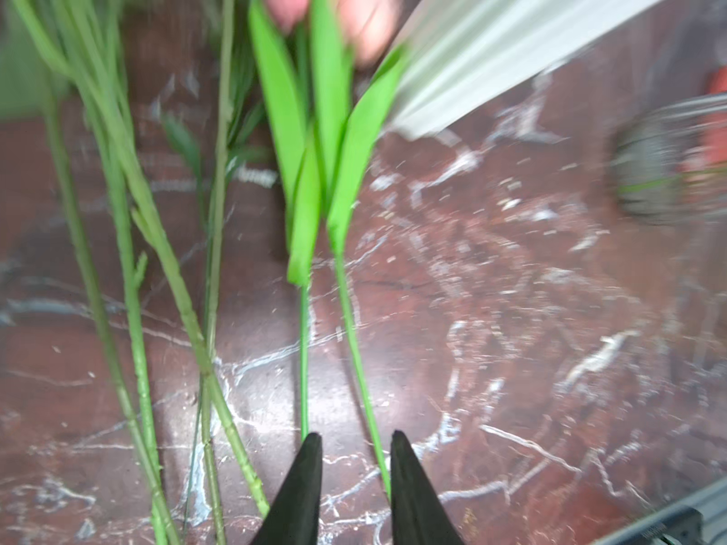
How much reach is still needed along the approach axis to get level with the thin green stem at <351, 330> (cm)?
10.0 cm
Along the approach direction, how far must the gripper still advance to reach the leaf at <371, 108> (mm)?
122 mm
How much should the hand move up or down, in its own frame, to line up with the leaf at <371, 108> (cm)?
8.7 cm up
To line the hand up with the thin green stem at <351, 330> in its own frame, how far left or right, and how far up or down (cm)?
0.2 cm left, 3.5 cm down
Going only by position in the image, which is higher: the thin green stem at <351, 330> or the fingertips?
the thin green stem at <351, 330>
